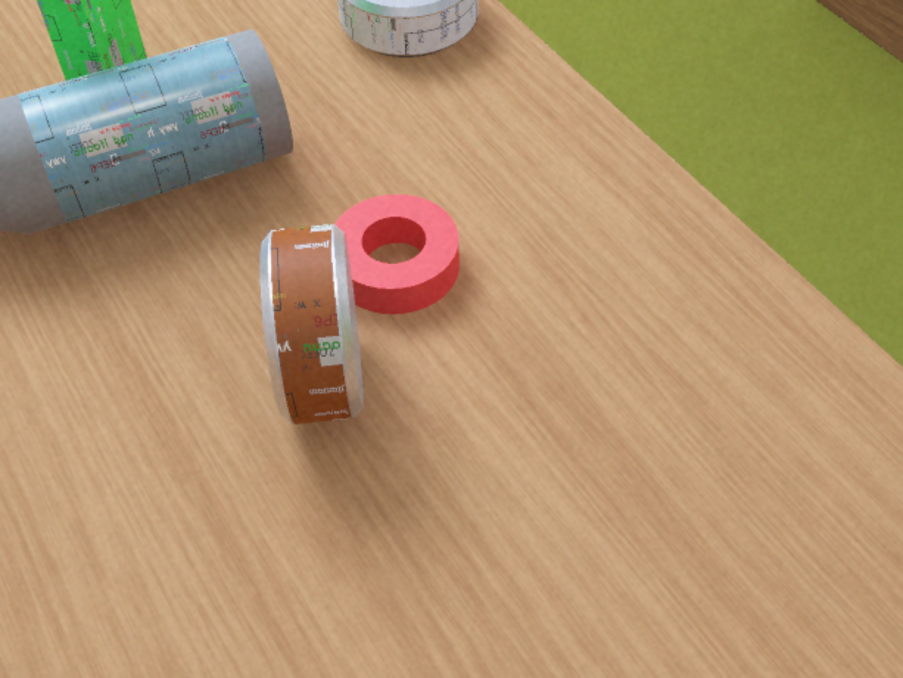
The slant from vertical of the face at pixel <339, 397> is 3 degrees.
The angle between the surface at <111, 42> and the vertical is 0 degrees.
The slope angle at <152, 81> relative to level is 12 degrees.
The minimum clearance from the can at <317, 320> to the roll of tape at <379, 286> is 0.009 m.
